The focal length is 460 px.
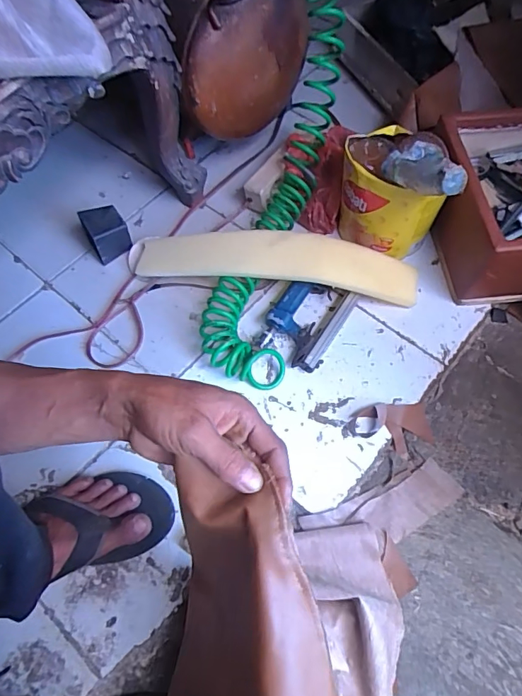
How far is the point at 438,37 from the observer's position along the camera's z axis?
0.839 metres

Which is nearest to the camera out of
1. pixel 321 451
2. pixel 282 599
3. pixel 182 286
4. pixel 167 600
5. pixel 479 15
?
pixel 282 599

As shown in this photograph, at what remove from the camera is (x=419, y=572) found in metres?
0.578

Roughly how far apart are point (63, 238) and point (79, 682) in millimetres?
657

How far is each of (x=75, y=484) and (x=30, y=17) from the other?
0.532m

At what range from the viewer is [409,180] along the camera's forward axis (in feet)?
1.985

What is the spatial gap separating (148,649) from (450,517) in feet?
1.336

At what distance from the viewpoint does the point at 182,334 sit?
2.416 ft

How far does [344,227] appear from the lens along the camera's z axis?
0.768 metres

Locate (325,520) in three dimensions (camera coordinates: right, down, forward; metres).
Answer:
(0.084, 0.224, 0.603)

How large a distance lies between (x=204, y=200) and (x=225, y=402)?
0.575m

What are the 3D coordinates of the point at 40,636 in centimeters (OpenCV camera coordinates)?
(-25.9, 33.8, 54.5)

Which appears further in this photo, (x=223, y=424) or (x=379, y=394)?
(x=379, y=394)

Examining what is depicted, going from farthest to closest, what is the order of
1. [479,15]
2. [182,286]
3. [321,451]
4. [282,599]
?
1. [479,15]
2. [182,286]
3. [321,451]
4. [282,599]

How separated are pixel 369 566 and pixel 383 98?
32.81 inches

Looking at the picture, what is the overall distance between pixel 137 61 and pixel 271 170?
0.307m

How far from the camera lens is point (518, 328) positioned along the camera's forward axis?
28.49 inches

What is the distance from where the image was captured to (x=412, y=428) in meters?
0.658

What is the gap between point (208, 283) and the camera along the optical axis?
2.474 feet

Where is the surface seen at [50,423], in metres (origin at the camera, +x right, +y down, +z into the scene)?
(-0.169, 0.061, 0.373)

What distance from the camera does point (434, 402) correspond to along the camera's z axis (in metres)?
0.682

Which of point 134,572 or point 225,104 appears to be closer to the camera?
point 134,572
